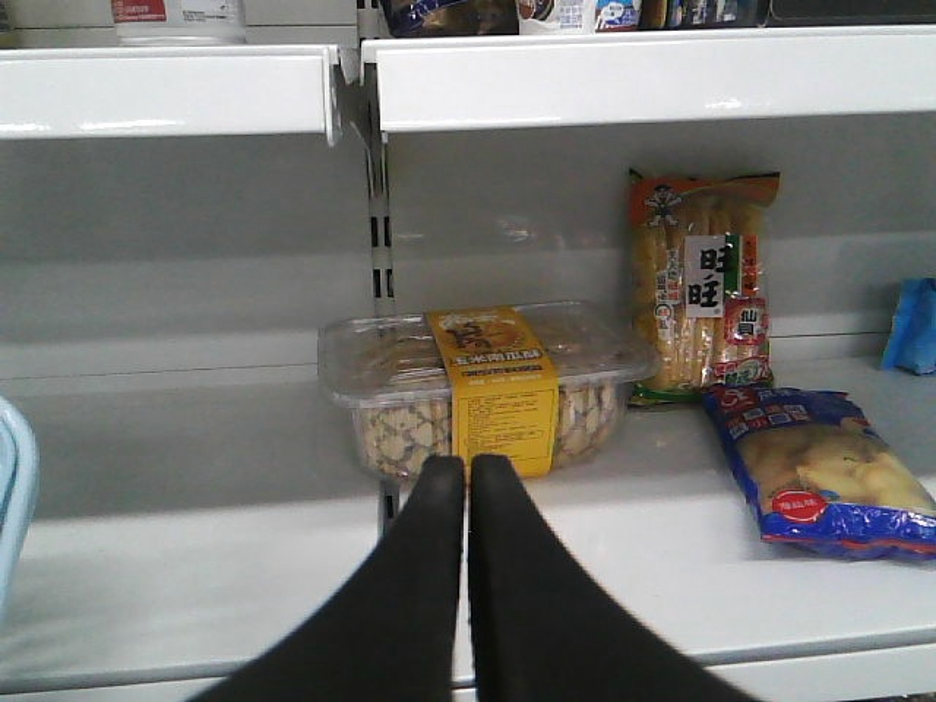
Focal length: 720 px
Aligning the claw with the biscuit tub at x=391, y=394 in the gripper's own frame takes 2 in to the left and 6 in down.
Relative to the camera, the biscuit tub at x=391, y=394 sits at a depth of 19 in.
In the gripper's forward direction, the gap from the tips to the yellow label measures 14 in.
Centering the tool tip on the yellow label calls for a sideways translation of 1 in to the right.
